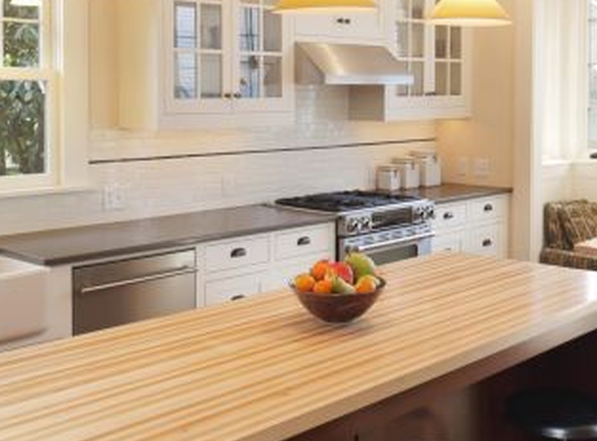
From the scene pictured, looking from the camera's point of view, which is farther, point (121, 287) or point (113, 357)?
point (121, 287)

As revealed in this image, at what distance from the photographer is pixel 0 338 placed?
383 cm

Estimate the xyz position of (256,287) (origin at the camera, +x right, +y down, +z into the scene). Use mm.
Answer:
(-206, 330, 4873)

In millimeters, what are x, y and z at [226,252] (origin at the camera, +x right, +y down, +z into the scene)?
(-343, 155, 4707)

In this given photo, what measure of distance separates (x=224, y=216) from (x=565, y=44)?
11.1ft

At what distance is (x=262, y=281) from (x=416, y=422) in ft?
6.54

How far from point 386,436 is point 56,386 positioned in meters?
1.06

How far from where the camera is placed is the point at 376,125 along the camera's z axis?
6465mm

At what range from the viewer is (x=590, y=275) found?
3536mm

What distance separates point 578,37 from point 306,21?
8.94 ft

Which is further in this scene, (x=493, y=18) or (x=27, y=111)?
(x=27, y=111)

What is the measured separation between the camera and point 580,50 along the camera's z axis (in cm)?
728

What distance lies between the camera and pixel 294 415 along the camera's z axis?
6.70 ft

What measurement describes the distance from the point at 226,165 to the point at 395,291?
7.93ft

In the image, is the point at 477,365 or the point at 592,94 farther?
the point at 592,94

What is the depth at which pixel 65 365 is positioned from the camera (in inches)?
96.5

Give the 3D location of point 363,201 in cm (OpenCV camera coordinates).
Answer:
(37, -11, 560)

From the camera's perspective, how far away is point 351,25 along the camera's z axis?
575 centimetres

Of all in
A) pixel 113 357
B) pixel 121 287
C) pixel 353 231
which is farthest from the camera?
pixel 353 231

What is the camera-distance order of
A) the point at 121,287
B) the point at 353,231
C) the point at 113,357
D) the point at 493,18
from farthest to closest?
the point at 353,231 → the point at 121,287 → the point at 493,18 → the point at 113,357

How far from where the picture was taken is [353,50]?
5.64 meters

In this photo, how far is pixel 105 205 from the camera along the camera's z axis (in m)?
4.98

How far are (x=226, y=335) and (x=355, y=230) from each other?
8.59 feet
